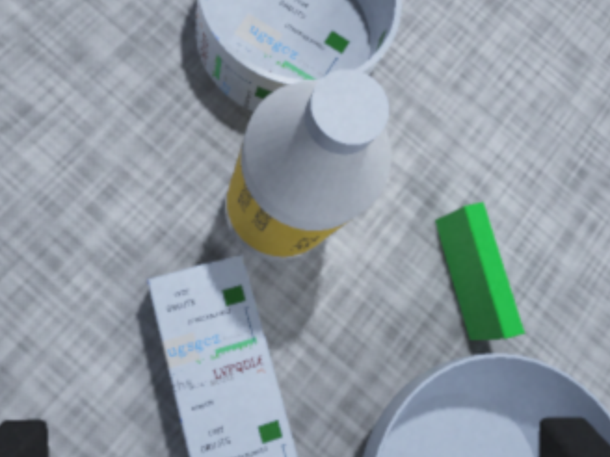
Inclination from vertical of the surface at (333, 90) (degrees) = 90
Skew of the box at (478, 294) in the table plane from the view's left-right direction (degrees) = 76
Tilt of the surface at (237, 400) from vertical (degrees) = 90
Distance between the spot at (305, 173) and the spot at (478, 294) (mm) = 175
